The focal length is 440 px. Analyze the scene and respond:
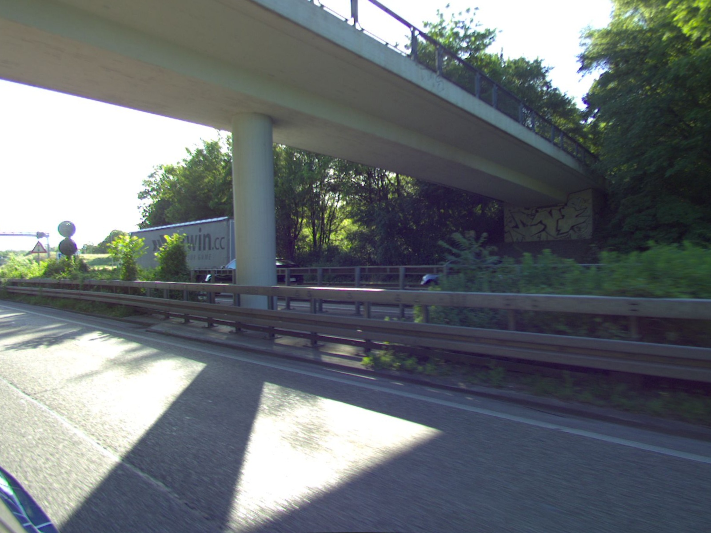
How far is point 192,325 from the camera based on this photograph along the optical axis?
11330 millimetres

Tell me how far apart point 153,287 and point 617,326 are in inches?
463

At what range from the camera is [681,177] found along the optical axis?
2211 cm

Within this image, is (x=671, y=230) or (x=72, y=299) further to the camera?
(x=671, y=230)

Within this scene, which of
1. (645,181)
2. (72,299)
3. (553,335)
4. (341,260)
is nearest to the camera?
(553,335)

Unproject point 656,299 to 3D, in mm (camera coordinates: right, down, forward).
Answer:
(2999, 322, 4383)

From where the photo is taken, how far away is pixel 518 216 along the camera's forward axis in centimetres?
2842

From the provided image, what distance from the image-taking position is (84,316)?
15.7 m

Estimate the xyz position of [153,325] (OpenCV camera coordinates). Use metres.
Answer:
(-5.45, 1.55, 12.04)

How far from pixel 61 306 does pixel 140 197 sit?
50467mm

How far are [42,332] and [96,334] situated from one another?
1.76m

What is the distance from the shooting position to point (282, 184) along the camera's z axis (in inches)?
1367

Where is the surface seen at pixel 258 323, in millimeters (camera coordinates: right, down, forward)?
(-1869, 1063, 8565)

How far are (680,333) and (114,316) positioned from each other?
14.9 meters

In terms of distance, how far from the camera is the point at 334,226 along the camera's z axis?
117ft

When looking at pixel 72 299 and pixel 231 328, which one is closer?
pixel 231 328

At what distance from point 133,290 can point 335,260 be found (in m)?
18.0

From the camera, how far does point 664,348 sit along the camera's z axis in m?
4.16

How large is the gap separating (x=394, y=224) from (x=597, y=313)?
22.4m

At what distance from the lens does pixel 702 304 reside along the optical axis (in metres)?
4.15

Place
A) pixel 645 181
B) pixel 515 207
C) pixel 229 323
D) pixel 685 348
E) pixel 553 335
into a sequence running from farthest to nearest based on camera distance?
pixel 515 207, pixel 645 181, pixel 229 323, pixel 553 335, pixel 685 348

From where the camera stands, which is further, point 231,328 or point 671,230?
point 671,230

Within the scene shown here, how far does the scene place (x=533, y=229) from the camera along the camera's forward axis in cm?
2785
